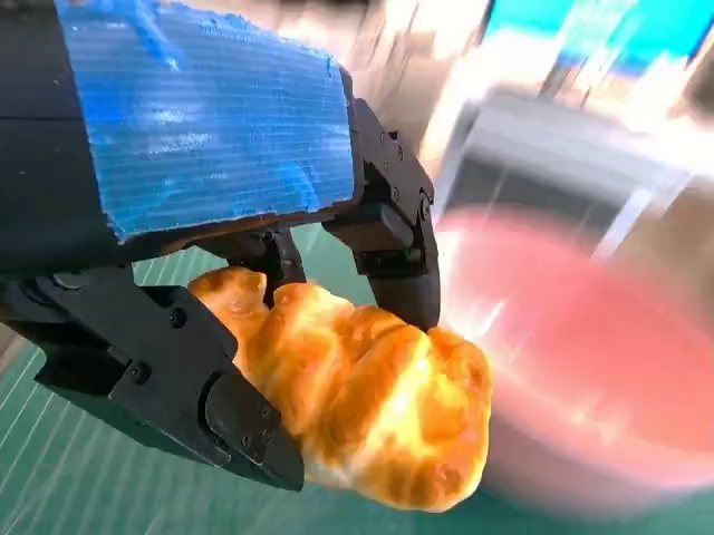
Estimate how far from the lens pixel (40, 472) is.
roughly 20.9cm
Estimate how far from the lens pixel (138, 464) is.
roughly 22.3cm
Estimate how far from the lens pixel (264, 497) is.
roughly 22.4cm
